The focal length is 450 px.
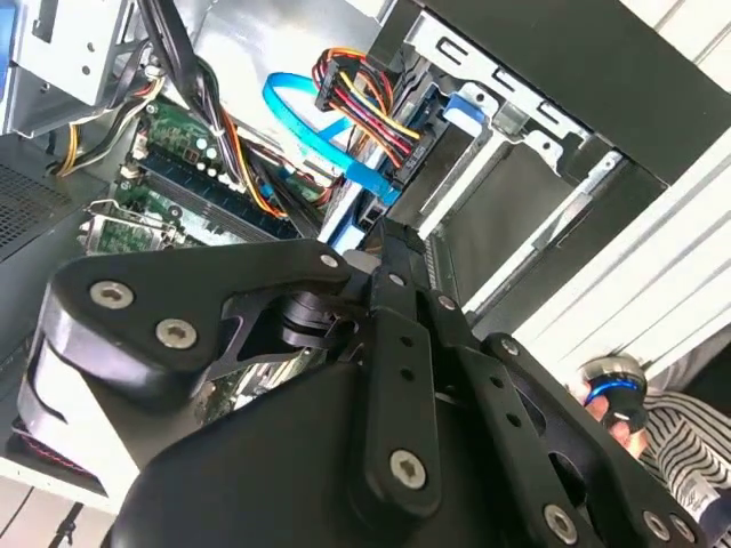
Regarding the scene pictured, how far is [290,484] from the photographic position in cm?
6.3

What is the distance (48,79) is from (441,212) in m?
0.177

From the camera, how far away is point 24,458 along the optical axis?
32.5cm

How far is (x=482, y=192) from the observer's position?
34.4 centimetres

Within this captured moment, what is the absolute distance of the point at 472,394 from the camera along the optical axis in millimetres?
94

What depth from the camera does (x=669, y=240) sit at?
1.254 feet

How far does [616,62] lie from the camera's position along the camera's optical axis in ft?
0.517

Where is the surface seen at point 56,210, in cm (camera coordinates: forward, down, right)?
(32.7, -4.4, -22.5)

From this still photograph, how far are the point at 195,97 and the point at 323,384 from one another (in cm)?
24.0

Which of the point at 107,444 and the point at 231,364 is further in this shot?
the point at 231,364

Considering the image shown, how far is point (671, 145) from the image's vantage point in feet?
0.563

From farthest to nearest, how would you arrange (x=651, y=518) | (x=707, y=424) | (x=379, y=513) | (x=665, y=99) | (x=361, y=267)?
1. (x=707, y=424)
2. (x=665, y=99)
3. (x=361, y=267)
4. (x=651, y=518)
5. (x=379, y=513)

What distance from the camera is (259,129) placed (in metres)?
0.351

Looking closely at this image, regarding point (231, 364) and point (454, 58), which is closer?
point (231, 364)

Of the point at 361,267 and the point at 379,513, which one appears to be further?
the point at 361,267

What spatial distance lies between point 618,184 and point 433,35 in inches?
3.74

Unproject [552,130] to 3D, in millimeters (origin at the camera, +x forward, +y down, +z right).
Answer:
(177, -55, 74)

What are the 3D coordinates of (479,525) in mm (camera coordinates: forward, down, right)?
(71, 40, 18)

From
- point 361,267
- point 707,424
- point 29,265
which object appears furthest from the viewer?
point 707,424

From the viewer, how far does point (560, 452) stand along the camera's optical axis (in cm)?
10.5

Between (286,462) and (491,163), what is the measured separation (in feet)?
1.050

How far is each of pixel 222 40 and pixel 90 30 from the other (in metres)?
0.165

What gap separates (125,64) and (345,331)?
0.244 m
